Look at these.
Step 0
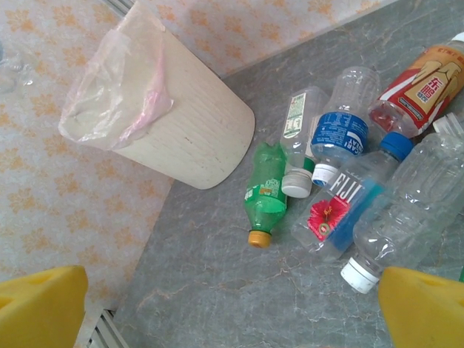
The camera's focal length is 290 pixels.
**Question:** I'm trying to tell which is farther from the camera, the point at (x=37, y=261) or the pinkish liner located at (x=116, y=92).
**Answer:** point at (x=37, y=261)

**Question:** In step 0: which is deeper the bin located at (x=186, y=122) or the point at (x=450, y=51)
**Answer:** bin located at (x=186, y=122)

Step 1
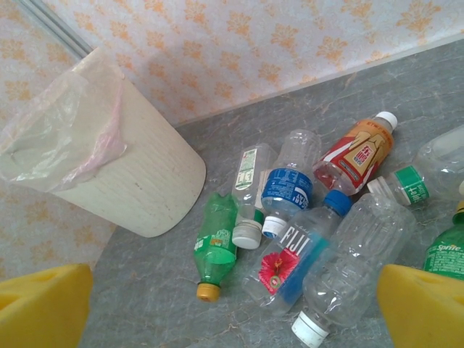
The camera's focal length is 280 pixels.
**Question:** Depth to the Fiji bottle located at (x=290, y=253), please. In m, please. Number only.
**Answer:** 0.316

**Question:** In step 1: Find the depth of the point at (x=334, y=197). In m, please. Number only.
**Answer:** 0.337

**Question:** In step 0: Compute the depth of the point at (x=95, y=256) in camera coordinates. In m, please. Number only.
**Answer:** 0.729

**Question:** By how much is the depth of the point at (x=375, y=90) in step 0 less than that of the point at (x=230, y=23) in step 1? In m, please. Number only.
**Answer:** 0.207

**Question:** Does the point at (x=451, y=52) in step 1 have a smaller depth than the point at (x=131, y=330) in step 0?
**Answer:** yes

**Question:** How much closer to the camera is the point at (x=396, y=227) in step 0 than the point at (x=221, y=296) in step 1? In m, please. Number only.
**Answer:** 0.149

